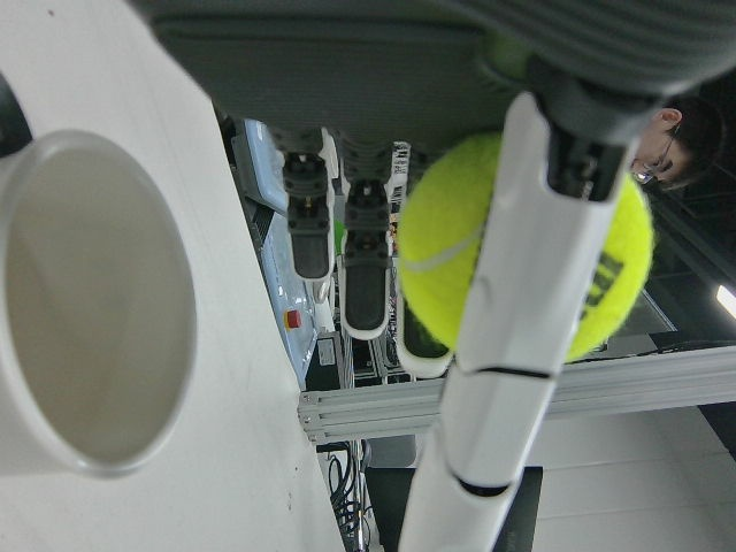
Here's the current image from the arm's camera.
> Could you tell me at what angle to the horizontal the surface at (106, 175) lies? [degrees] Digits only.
78
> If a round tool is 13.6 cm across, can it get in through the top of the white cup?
no
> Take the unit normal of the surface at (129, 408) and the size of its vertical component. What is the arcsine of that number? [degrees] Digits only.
3
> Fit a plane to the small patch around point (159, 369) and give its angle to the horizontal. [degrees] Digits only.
90
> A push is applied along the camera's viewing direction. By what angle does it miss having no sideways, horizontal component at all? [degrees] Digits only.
84
